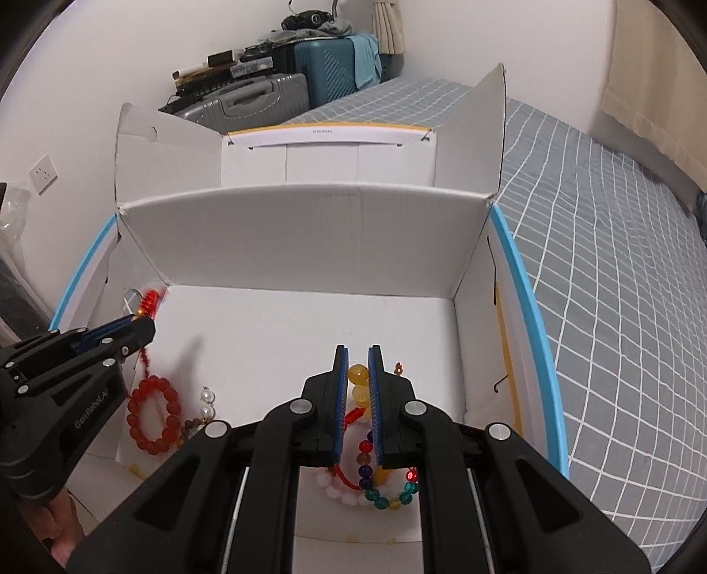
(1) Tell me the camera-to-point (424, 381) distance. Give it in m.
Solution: 0.213
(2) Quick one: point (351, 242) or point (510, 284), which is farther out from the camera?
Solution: point (351, 242)
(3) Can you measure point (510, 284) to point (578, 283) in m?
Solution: 0.255
